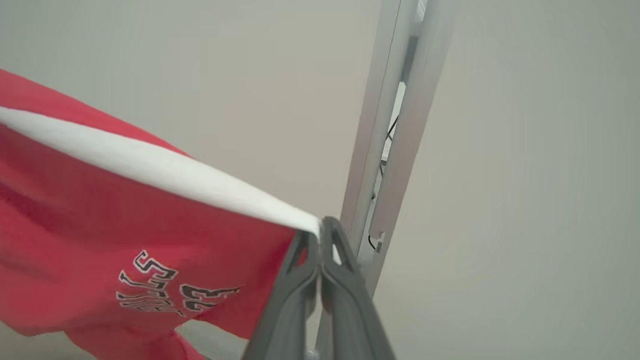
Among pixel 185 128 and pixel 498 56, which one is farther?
pixel 185 128

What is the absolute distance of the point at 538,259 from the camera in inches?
13.31

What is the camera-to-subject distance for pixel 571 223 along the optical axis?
0.318m

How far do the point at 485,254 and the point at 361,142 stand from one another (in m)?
0.208

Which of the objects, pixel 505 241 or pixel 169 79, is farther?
pixel 169 79

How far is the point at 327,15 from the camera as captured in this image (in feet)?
1.222

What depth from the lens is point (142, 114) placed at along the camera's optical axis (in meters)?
0.525

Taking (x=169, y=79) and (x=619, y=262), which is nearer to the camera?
(x=619, y=262)

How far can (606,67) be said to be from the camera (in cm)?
28.2

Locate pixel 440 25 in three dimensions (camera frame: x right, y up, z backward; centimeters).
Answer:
(13.1, 16.8, -33.4)

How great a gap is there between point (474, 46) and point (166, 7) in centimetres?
43.4

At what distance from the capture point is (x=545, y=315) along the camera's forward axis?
0.345 metres

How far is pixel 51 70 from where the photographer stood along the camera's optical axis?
1.950 feet

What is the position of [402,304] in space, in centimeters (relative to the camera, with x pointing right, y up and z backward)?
(11.9, -18.1, -41.7)

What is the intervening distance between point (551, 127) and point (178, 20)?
511 millimetres

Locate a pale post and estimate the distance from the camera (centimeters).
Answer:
(393, 141), 37.8 centimeters

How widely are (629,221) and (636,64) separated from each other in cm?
15.5

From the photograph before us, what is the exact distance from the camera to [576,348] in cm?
33.8
